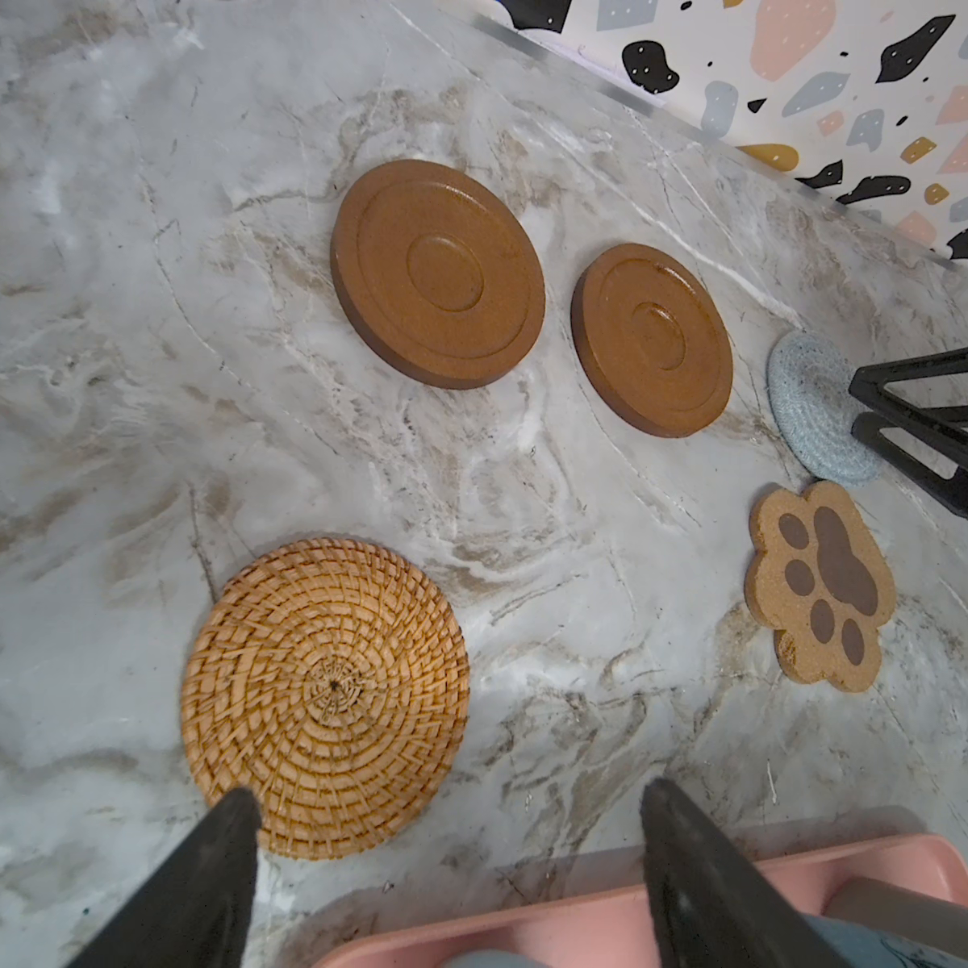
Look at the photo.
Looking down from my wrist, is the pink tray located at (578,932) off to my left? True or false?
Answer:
False.
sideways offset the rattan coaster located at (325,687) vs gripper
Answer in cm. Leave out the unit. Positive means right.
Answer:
-4.5
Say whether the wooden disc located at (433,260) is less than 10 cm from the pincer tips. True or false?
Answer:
False.
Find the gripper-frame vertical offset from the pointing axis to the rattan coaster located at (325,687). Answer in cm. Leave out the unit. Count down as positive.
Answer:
5.9
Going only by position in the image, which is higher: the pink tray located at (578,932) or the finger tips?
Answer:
The finger tips.
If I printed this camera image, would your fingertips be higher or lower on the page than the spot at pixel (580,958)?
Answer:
Higher.
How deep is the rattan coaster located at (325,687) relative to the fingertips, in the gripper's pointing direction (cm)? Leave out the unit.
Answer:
8.8
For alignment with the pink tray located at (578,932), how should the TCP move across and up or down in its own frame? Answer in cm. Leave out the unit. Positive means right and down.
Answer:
(5.3, 15.6)
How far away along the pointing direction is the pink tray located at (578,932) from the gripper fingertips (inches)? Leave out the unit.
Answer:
2.4
